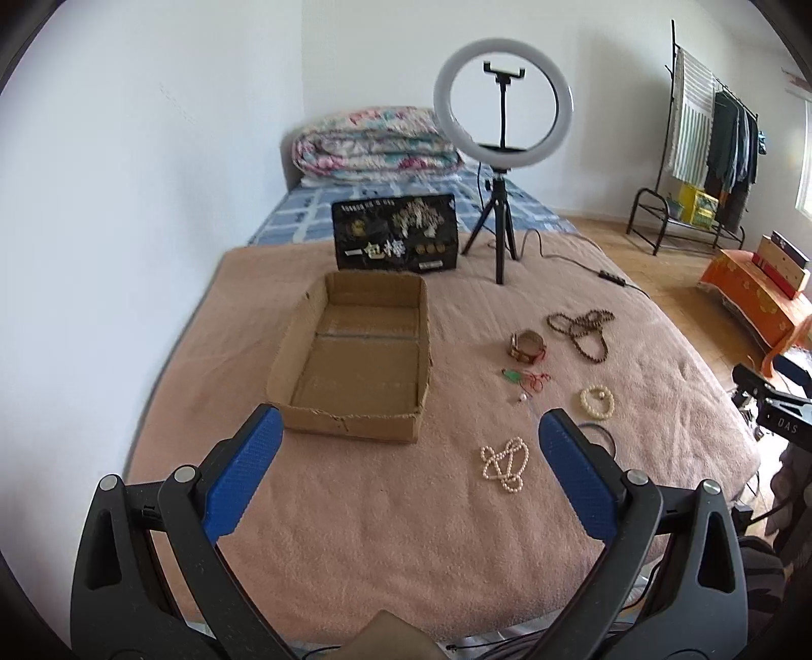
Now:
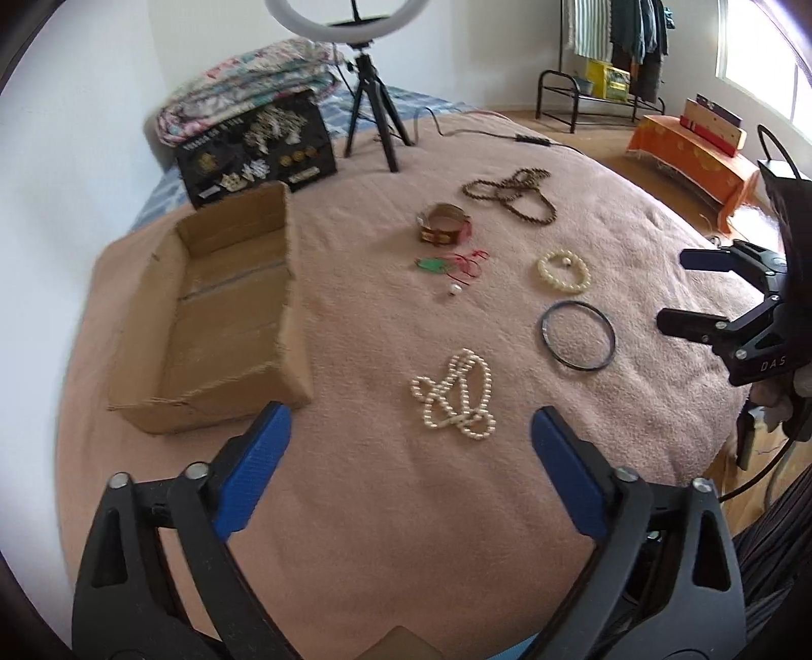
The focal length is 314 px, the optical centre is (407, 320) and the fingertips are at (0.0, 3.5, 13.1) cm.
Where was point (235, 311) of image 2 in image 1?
[367, 363]
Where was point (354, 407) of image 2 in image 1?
[441, 453]
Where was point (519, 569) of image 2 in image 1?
[510, 574]
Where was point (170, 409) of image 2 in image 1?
[326, 420]
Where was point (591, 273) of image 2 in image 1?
[616, 407]
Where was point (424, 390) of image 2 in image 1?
[487, 455]
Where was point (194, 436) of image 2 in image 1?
[320, 439]
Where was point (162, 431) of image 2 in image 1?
[293, 428]
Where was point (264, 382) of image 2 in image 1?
[402, 424]
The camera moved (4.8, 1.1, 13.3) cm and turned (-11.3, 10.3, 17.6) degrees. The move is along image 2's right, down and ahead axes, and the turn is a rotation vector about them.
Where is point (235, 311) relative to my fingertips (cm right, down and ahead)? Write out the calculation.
Match in image 1: (367, 363)
Lens distortion: too large to triangulate
Estimated depth ≈ 27.0 cm
Right of the camera ≈ -16.6 cm
Down from the camera ≈ -0.8 cm
From the fingertips = (right, down, depth) - fingertips = (-16.6, -0.8, 27.0) - (0.0, 3.5, 13.1) = (-16.6, -4.3, 13.9) cm
If I closed now, would that point be between the fingertips? no
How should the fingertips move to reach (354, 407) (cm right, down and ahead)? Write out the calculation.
Match in image 1: (441, 453)
Lens distortion: too large to triangulate
Estimated depth ≈ 21.1 cm
Right of the camera ≈ -3.7 cm
Down from the camera ≈ 6.1 cm
From the fingertips = (right, down, depth) - fingertips = (-3.7, 6.1, 21.1) - (0.0, 3.5, 13.1) = (-3.7, 2.6, 8.0) cm
If I closed now, would that point be between the fingertips? no
